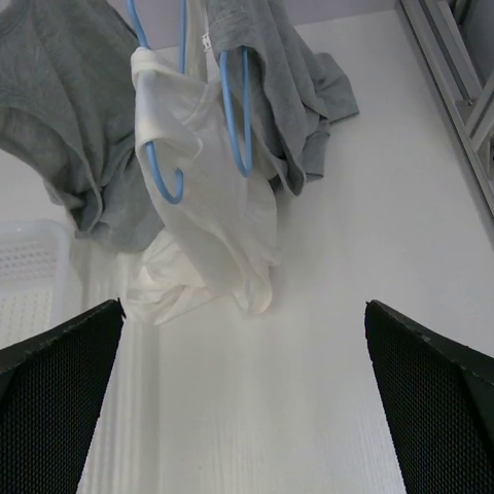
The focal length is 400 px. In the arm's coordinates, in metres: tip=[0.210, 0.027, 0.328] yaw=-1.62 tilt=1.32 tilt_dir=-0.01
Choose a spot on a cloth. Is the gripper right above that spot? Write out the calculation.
Cloth: pixel (223, 221)
Going straight down, the gripper lands at: (289, 396)
Offset right in the image ≈ -0.029 m
Offset up in the image ≈ 0.092 m
Image right, in the arm's axes = (cos(yaw), sin(yaw)) = (cos(-1.62), sin(-1.62)) = (-0.049, -0.999)
Image up, in the arm's axes = (-sin(yaw), cos(yaw)) = (0.999, -0.049)
Move = offset right · image right + offset up · image up = -0.029 · (-0.049, -0.999) + 0.092 · (0.999, -0.049) = (0.093, 0.024) m
New position = tip + move = (0.210, 0.027) + (0.093, 0.024) = (0.303, 0.051) m
Distance to move = √(0.093² + 0.024²) = 0.096 m
Lined up (within 0.02 m)? 0.096 ≥ 0.02, so no
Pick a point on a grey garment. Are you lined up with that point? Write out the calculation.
Grey garment: pixel (47, 61)
Going straight down, the gripper lands at: (289, 396)
Offset right in the image ≈ -0.171 m
Offset up in the image ≈ 0.233 m
Image right, in the arm's axes = (cos(yaw), sin(yaw)) = (cos(-1.62), sin(-1.62)) = (-0.049, -0.999)
Image up, in the arm's axes = (-sin(yaw), cos(yaw)) = (0.999, -0.049)
Move = offset right · image right + offset up · image up = -0.171 · (-0.049, -0.999) + 0.233 · (0.999, -0.049) = (0.241, 0.159) m
New position = tip + move = (0.210, 0.027) + (0.241, 0.159) = (0.451, 0.186) m
Distance to move = √(0.241² + 0.159²) = 0.289 m
Lined up (within 0.02 m)? 0.289 ≥ 0.02, so no
